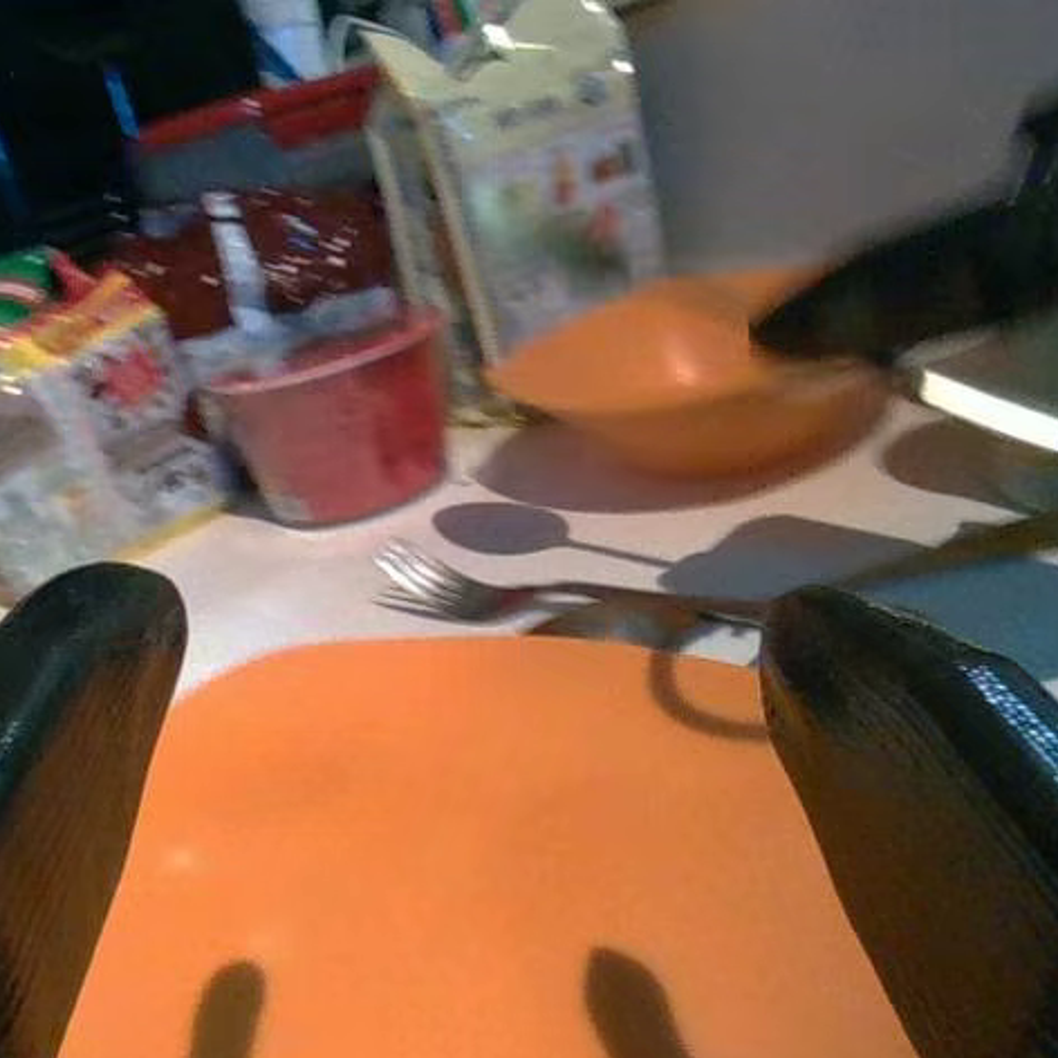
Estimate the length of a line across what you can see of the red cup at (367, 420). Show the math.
Actual size ≈ 10.2 cm
Edge pixels: (249, 466), (441, 392)
Apparent size = √((441 - 249)² + (466 - 392)²) = 206 px
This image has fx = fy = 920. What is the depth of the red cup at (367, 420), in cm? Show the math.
Distance from the camera = focal length · actual size / apparent size = 920 · 10.2 / 206 = 45.6 cm
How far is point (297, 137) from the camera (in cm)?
55.3
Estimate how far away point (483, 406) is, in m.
0.527
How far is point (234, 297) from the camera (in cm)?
49.9
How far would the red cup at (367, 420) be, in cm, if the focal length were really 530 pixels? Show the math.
Distance from the camera = focal length · actual size / apparent size = 530 · 10.2 / 206 = 26.2 cm
